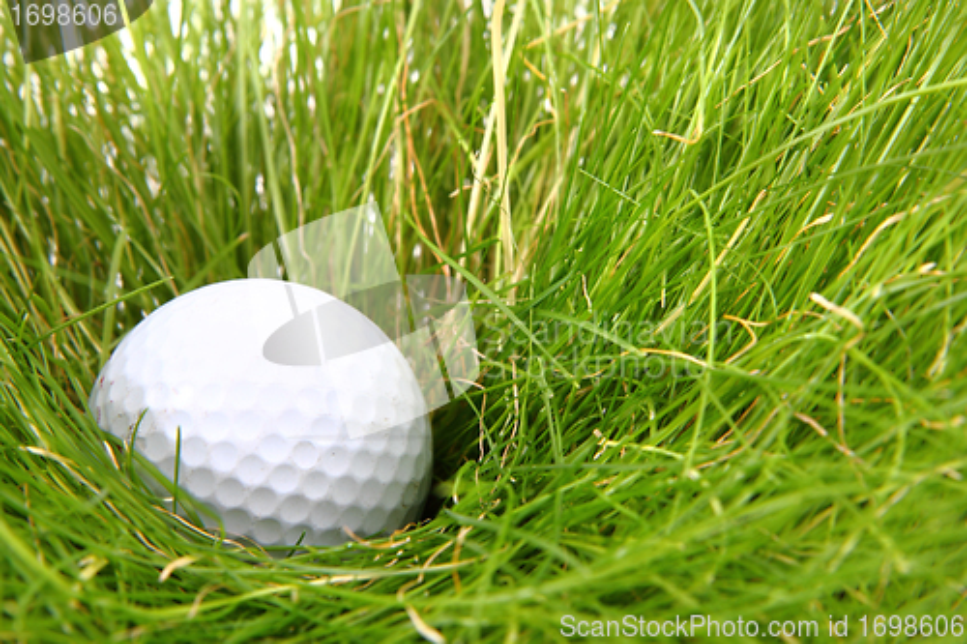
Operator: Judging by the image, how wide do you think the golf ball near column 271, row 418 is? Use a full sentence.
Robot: The span of the golf ball near column 271, row 418 from edge to edge is 42 mm.
